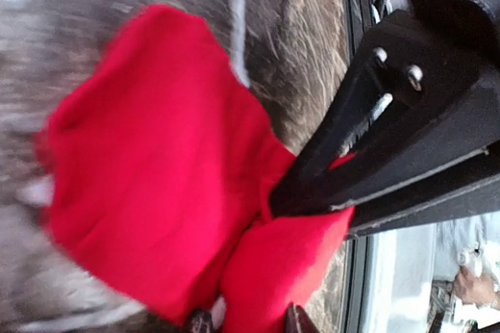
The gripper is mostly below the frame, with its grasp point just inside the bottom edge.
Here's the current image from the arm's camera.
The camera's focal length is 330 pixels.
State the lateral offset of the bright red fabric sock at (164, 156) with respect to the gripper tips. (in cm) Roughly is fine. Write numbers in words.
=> Left: two centimetres.
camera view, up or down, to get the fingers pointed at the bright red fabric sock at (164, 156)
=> Up.
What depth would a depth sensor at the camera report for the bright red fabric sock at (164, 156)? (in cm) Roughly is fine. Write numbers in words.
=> Nine centimetres.
